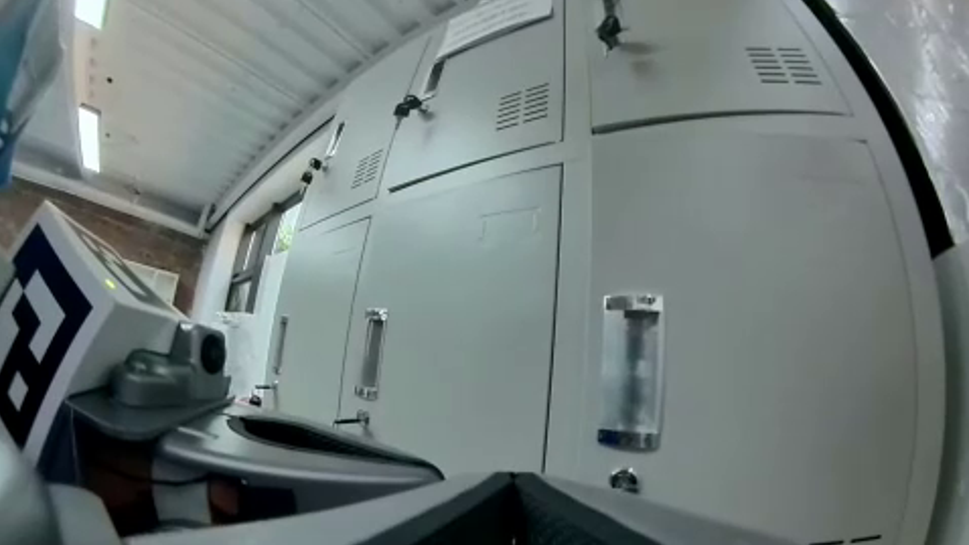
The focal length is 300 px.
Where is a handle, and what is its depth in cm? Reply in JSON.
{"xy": [631, 371], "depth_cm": 22.1}
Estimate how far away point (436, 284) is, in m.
0.33
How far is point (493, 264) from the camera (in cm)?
29.7
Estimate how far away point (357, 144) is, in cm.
50.2
